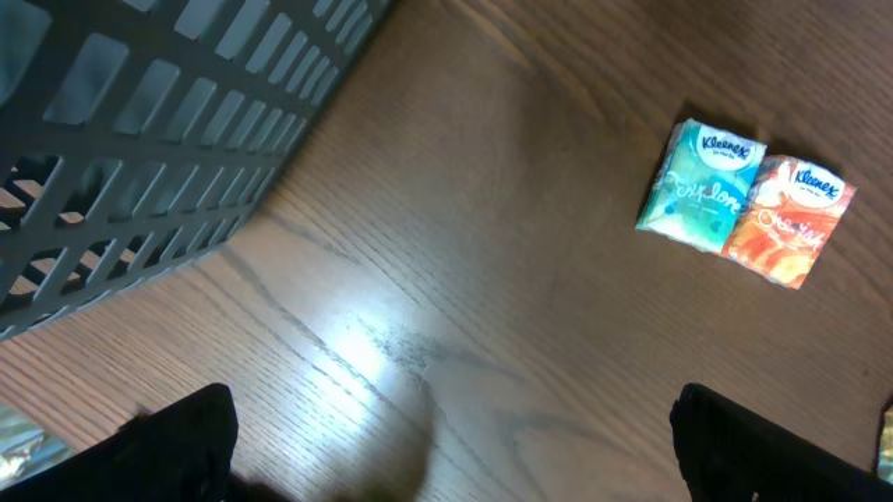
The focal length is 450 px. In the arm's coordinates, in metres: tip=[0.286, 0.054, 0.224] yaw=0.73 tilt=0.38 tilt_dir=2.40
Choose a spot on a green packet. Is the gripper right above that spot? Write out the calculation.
Green packet: at (712, 162)
Going straight down, the gripper lands at: (460, 273)
Offset right in the picture ≈ 0.156 m
Offset up in the picture ≈ 0.077 m
Picture right, in the arm's axes = (cos(yaw), sin(yaw)) = (cos(0.73), sin(0.73)) = (0.745, 0.667)
Picture up, in the arm's axes = (-sin(yaw), cos(yaw)) = (-0.667, 0.745)
Move = offset right × picture right + offset up × picture up = 0.156 × (0.745, 0.667) + 0.077 × (-0.667, 0.745) = (0.065, 0.161) m
New position = tip + move = (0.286, 0.054) + (0.065, 0.161) = (0.351, 0.215) m
Distance to move = √(0.065² + 0.161²) = 0.174 m
Lined up (within 0.02 m)? 0.174 ≥ 0.02, so no
